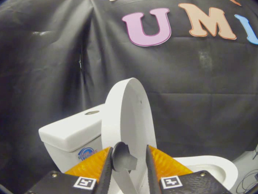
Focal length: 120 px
[request] is the camera less than 40 cm away from the black cloth wall seen at column 41, row 57
[reply] No
[request] Determine whether the tank seen at column 70, row 132 or pixel column 185, row 80 is closer to the camera. Use a full sentence.
[reply] Measured from the camera, the closer of the tank seen at column 70, row 132 and pixel column 185, row 80 is the tank seen at column 70, row 132.
[request] Could you estimate how far pixel column 196, row 143 is from the camera? Use a full sentence.
[reply] The depth of pixel column 196, row 143 is 67.1 cm.
[request] I'd like the distance from the camera to pixel column 228, row 83. Use a full sentence.
[reply] Seen from the camera, pixel column 228, row 83 lies at a depth of 54.9 cm.
[request] How far does pixel column 222, row 42 lie from the point of view of this shot? Use a full sentence.
[reply] The camera is separated from pixel column 222, row 42 by 50.2 cm.
[request] Please report the distance between the lens and pixel column 225, row 115. Use a full sentence.
[reply] Pixel column 225, row 115 sits 57.4 cm from the camera.
